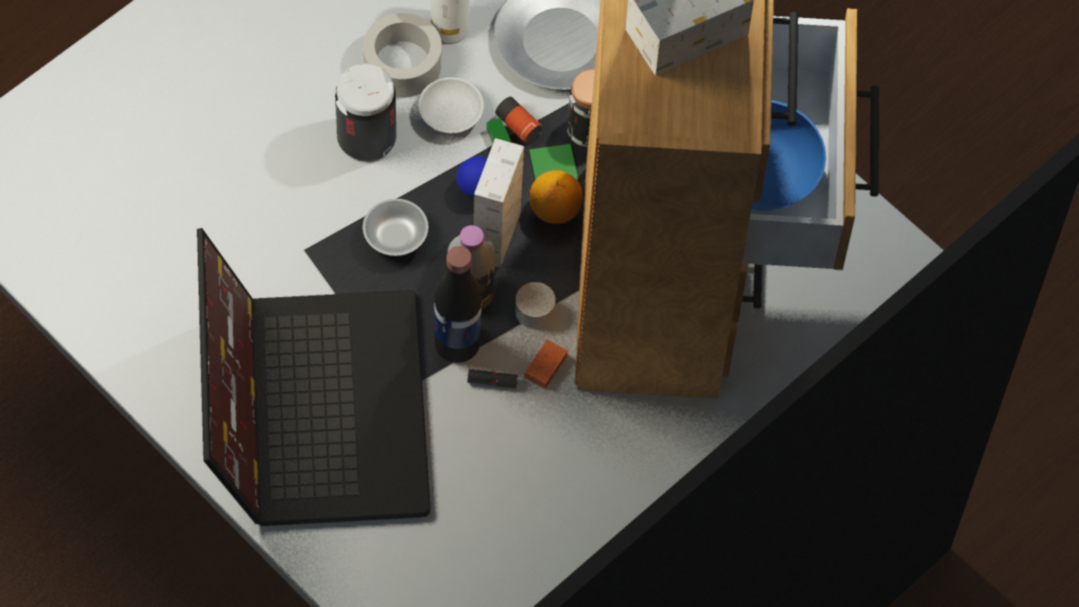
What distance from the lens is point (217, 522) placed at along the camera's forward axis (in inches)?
194.08

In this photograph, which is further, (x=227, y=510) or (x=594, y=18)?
(x=594, y=18)

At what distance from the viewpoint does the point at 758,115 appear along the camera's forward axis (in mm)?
3698

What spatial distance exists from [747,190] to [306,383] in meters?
0.741

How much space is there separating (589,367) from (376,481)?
31.0 cm

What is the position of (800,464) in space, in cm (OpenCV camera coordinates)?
(31.7, 19.6, 393.4)

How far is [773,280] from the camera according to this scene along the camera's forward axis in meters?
4.303

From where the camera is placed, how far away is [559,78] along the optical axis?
174.41 inches

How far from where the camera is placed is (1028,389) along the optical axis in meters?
5.082

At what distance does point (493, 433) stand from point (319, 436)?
0.735 ft

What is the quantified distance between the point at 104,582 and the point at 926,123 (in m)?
1.537

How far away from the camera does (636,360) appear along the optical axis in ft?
13.559

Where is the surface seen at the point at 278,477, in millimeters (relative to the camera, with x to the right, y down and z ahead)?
(-333, 222, 4127)

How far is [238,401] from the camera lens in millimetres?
4097

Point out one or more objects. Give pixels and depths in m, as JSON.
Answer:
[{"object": "battery", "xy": [518, 120], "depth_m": 4.371}, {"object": "laptop", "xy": [311, 400], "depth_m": 4.182}]

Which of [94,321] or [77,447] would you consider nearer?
[94,321]

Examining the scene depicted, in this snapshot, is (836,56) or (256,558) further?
(256,558)

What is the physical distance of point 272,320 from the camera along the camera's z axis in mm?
4235
